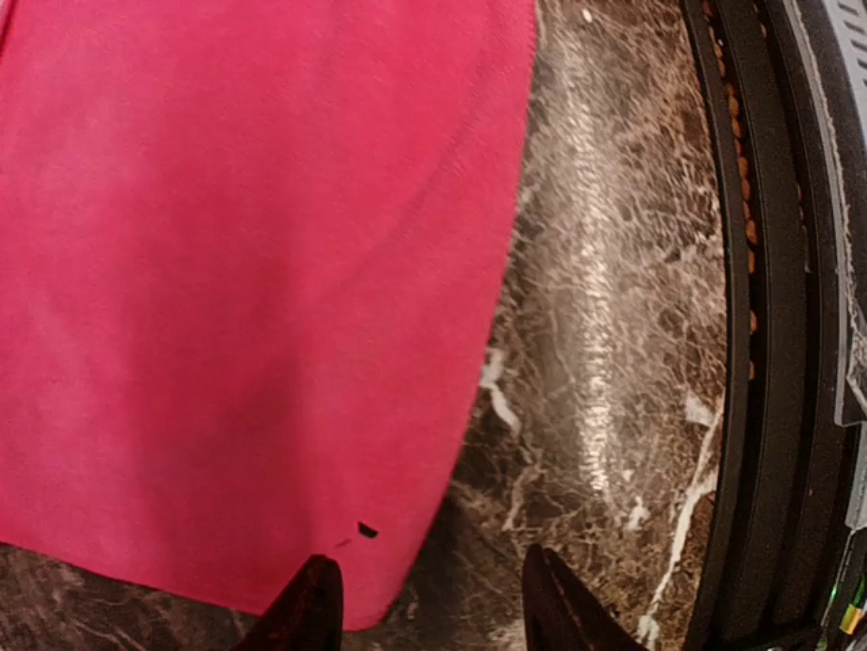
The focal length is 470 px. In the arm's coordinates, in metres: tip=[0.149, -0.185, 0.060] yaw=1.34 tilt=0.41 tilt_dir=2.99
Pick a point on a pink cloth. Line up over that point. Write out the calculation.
Pink cloth: at (258, 193)
Where the gripper would land: (437, 493)
Offset right in the picture: about -0.057 m
Offset up in the picture: about 0.099 m
Picture right, in the arm's axes = (cos(yaw), sin(yaw)) = (cos(1.34), sin(1.34)) = (0.229, 0.973)
Picture up, in the arm's axes = (-sin(yaw), cos(yaw)) = (-0.973, 0.229)
Move = offset right * picture right + offset up * picture up = -0.057 * (0.229, 0.973) + 0.099 * (-0.973, 0.229) = (-0.109, -0.033) m
Goal = tip + move = (0.149, -0.185) + (-0.109, -0.033) = (0.040, -0.218) m
Distance to move = sqrt((-0.109)^2 + (-0.033)^2) = 0.114 m
Already lined up (within 0.02 m)? 0.114 >= 0.02, so no
